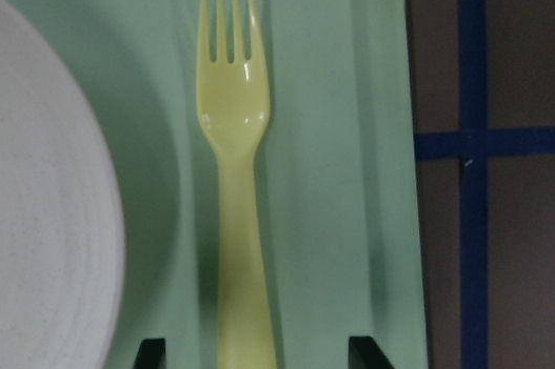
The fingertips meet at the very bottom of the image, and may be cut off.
Q: Which horizontal and vertical shift centers the end effector on the plate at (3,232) in m? Return JSON. Count right and up as positive.
A: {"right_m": -0.091, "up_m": 0.039}
Q: Given the gripper's current pointing direction, how far ahead of the fingertips is the plate in m? Return JSON.
A: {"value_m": 0.021}
